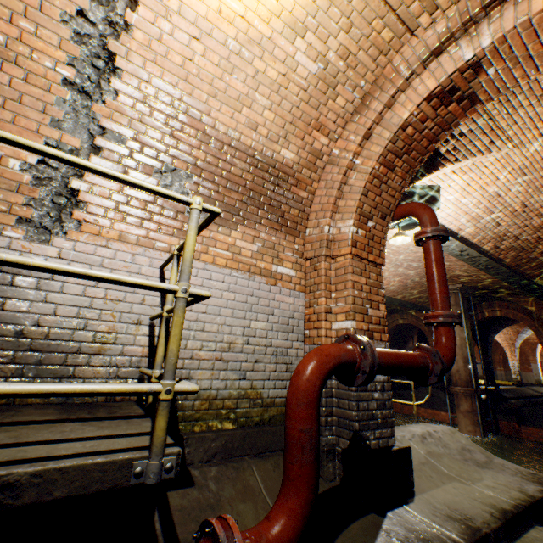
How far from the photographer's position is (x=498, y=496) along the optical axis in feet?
9.55

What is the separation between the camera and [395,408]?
1533 centimetres

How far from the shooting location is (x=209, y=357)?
9.14 ft

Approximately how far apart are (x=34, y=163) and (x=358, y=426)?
3837 mm

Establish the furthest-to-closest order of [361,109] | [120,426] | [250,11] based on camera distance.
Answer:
[361,109] > [250,11] > [120,426]

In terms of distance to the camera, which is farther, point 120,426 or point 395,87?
point 395,87

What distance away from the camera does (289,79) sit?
121 inches

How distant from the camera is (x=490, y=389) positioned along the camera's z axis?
16.5m

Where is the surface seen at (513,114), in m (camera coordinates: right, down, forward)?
(3.51, -2.28, 3.94)

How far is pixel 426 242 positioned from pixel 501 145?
2799mm

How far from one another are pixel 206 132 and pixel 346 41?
181cm

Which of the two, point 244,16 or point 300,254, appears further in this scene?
point 300,254

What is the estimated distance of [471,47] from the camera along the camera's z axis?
101 inches

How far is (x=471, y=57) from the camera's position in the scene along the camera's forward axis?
8.39 feet

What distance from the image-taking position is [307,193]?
3.79m

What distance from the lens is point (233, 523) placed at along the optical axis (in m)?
1.34

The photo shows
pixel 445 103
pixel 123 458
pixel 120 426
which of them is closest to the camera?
pixel 123 458

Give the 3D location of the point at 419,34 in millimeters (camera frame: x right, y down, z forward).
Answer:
(1559, -2497, 2859)

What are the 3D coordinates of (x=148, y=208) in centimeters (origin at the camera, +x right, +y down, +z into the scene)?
(-123, -64, 273)

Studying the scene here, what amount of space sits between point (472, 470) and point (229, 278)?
13.0ft

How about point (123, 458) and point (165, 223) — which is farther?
point (165, 223)

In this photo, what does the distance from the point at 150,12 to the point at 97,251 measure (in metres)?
2.19

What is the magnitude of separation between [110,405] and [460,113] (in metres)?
4.52
